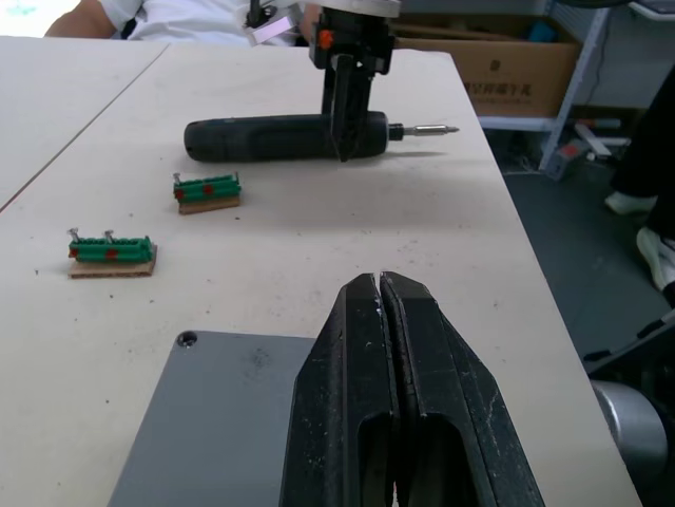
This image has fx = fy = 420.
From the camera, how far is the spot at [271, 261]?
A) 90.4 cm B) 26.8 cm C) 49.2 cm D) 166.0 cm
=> B) 26.8 cm
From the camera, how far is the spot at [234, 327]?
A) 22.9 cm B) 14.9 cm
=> A) 22.9 cm
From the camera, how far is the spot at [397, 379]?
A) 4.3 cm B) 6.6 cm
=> B) 6.6 cm
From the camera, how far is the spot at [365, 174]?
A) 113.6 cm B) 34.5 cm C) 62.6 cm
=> B) 34.5 cm
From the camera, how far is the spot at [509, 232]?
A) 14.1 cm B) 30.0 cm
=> B) 30.0 cm
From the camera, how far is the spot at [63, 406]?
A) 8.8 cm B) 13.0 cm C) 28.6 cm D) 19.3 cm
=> D) 19.3 cm
